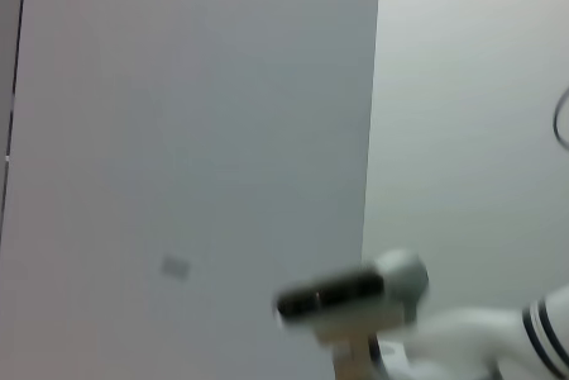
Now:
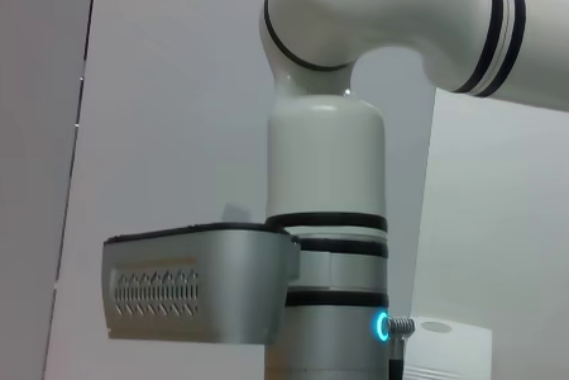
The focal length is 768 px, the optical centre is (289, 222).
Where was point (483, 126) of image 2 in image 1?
[414, 150]
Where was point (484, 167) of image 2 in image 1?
[417, 191]
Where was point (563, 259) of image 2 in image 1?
[497, 276]
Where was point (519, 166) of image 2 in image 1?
[450, 188]
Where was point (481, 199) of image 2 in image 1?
[415, 222]
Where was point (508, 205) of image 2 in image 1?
[442, 227]
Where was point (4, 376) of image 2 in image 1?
out of view
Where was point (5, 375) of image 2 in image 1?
out of view
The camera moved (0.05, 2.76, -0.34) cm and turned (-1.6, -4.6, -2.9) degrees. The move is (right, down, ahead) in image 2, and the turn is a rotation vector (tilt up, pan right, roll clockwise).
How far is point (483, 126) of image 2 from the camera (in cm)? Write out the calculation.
Same point in image 1: (414, 150)
Lens distortion: small
Without the rotation = (414, 150) rotated by (1.6, 4.6, 2.9) degrees = (483, 135)
Parallax in y = 135 - 126 = 9 px, too small to triangulate
Depth by eye ≈ 241.3 cm
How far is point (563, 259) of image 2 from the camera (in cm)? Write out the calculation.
Same point in image 1: (497, 276)
Lens distortion: small
Without the rotation = (497, 276) rotated by (1.6, 4.6, 2.9) degrees = (562, 268)
Parallax in y = 268 - 259 = 9 px, too small to triangulate
Depth by eye ≈ 240.2 cm
